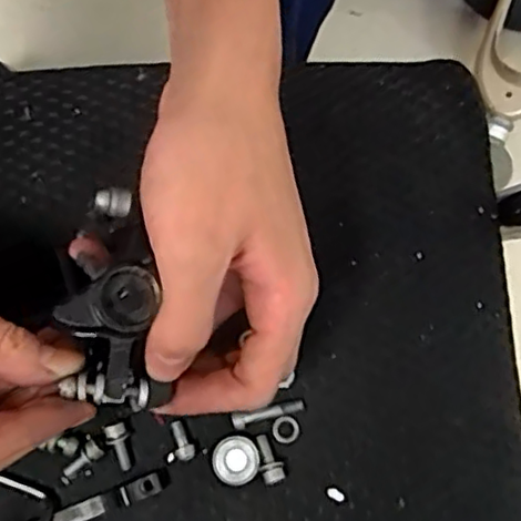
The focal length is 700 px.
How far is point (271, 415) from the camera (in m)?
0.321
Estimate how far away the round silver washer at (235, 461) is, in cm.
31.7
